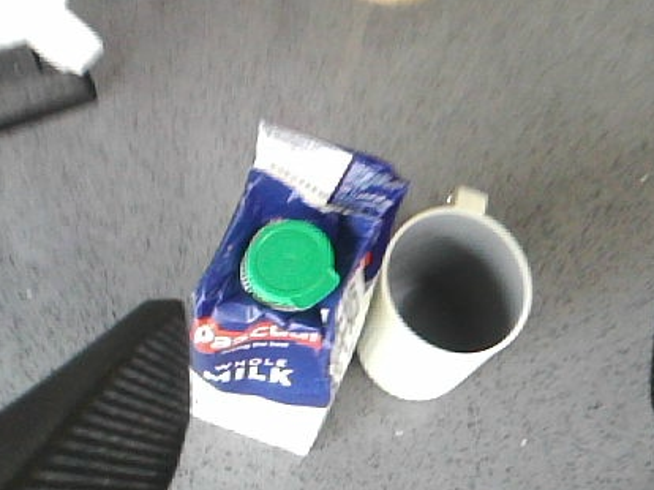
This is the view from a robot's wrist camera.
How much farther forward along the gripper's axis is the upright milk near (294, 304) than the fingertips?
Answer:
approximately 150 mm
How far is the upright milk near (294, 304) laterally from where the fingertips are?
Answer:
52 mm to the left
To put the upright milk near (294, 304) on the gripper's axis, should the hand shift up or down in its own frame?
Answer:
down
